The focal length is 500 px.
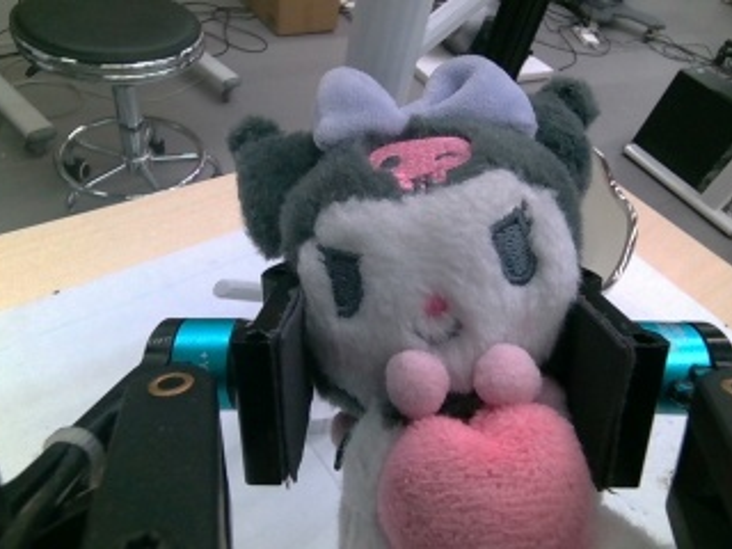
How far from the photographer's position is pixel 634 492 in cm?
27.1

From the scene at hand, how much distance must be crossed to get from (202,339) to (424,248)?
3.9 centimetres

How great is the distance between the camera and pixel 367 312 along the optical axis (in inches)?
2.98

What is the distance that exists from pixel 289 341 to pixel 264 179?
39 millimetres

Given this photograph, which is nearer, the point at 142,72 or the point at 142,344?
the point at 142,344

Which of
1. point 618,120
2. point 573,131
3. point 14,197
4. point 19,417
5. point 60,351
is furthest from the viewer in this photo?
point 618,120

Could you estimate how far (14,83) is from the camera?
144.0 centimetres

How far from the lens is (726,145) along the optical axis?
164.4 cm

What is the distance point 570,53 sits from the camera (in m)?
2.549

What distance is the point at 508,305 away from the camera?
7.2 cm

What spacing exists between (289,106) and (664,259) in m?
1.439

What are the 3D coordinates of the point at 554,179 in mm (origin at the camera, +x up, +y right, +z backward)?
(15, 30, -77)

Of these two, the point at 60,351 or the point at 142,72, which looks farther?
the point at 142,72

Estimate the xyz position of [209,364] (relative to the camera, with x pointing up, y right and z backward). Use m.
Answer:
(-0.014, -0.025, -0.080)

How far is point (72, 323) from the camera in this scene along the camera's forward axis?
274mm

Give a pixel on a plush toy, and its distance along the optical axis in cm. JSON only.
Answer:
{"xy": [431, 298], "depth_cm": 7.3}

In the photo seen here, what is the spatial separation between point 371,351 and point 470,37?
2237 millimetres

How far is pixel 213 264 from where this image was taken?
1.056 feet
